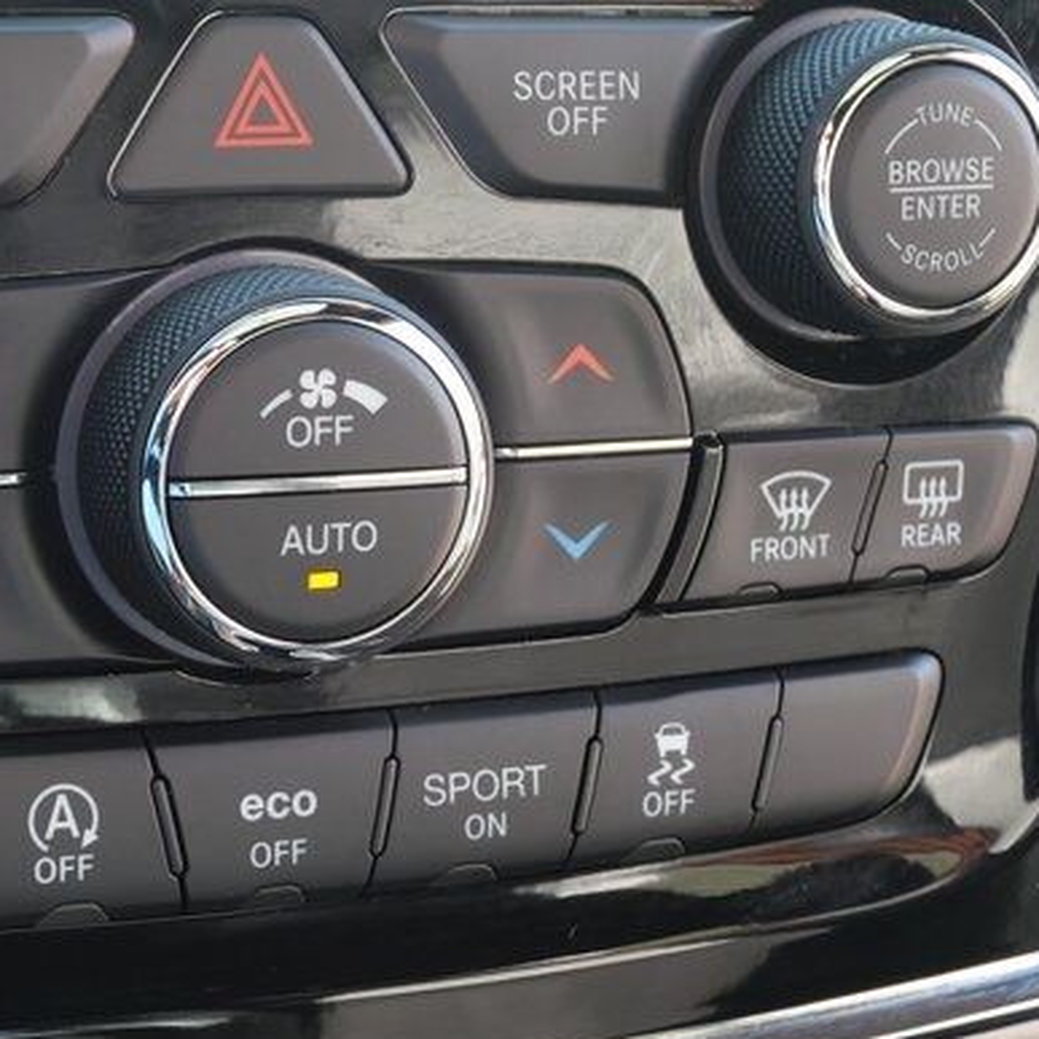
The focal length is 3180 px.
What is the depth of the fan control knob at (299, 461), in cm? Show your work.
Edge pixels: (50, 477), (493, 477)
Physical size ≈ 4.6 cm
Size in pixels = 493 − 50 = 443 px
Depth = focal length × physical size / size in pixels = 3180 × 4.6 / 443 = 33.0 cm
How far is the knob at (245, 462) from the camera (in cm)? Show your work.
Edge pixels: (53, 460), (490, 460)
Physical size ≈ 4.5 cm
Size in pixels = 490 − 53 = 437 px
Depth = focal length × physical size / size in pixels = 3180 × 4.5 / 437 = 32.7 cm
